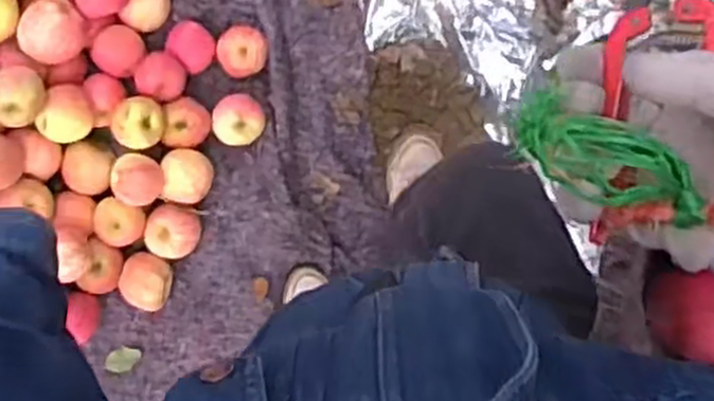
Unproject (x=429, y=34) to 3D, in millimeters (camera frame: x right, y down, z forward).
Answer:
(107, -258, 1318)

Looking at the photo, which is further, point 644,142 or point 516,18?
point 516,18

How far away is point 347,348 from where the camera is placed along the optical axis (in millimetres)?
361

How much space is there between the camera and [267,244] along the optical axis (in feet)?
4.265

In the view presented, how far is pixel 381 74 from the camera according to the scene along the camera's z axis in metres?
1.339

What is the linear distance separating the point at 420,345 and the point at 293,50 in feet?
3.292

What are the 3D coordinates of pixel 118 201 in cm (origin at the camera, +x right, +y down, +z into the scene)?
(-36.6, 0.2, 124.9)

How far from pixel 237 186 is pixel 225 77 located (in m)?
0.172

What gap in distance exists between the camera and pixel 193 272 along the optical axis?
4.301 ft

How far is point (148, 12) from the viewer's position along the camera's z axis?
123.6 cm

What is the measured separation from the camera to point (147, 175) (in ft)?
3.966

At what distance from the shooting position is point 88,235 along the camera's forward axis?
1240mm

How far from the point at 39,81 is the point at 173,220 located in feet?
0.939

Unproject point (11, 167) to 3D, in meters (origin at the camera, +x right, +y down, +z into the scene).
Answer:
(-0.508, -0.047, 1.176)

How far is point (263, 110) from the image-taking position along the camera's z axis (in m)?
1.286

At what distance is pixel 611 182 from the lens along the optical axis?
0.406 metres

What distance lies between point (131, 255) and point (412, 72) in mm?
522

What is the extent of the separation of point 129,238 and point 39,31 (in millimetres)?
338

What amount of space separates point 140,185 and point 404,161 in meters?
0.386
